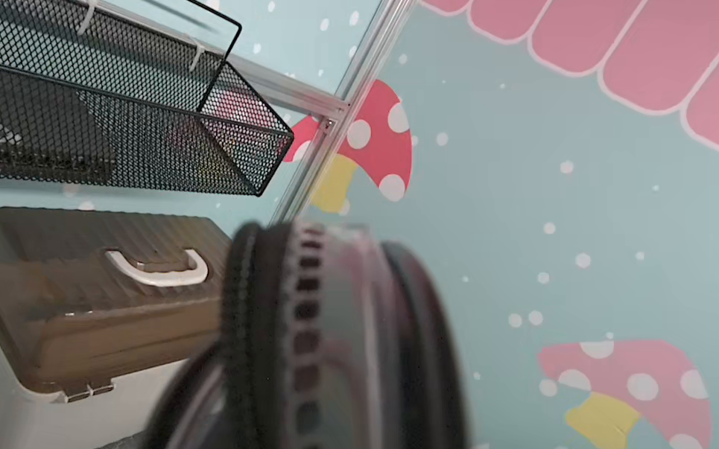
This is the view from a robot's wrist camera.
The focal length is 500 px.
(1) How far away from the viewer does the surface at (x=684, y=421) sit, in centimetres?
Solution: ~66.4 cm
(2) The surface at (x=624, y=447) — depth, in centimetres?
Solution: ~69.1 cm
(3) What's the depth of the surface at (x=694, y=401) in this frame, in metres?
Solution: ~0.660 m
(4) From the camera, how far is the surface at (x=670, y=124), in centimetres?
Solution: ~68.3 cm
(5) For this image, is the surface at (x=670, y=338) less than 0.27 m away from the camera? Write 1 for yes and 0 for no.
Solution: 0
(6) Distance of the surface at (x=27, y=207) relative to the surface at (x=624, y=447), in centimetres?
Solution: ~77.1 cm
